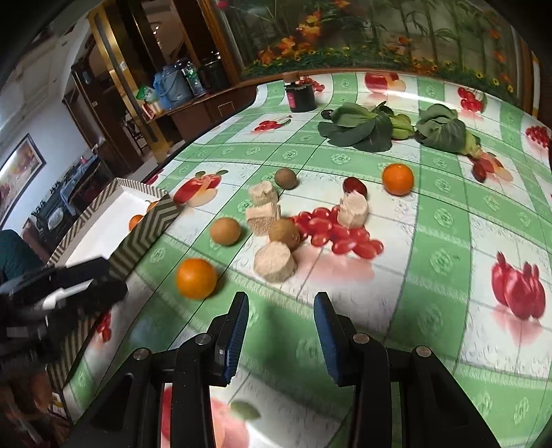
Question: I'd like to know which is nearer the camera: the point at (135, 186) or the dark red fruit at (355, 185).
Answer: The dark red fruit at (355, 185)

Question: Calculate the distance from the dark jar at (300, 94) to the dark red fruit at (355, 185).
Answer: 297 mm

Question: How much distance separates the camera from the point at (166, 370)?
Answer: 60 mm

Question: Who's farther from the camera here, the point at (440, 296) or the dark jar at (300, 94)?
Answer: The dark jar at (300, 94)

